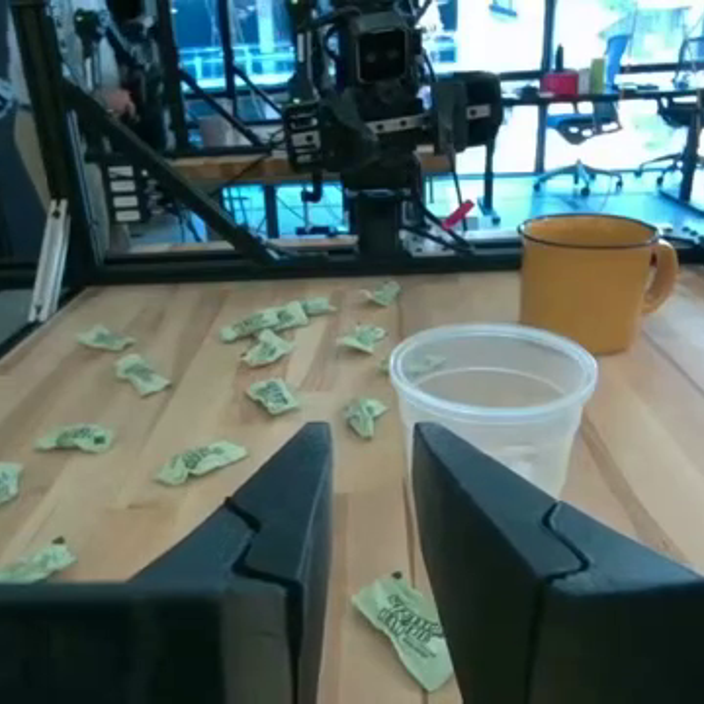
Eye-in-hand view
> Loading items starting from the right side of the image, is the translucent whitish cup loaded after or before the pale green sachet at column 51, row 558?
Before.
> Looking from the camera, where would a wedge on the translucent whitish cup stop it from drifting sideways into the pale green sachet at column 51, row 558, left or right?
Left.
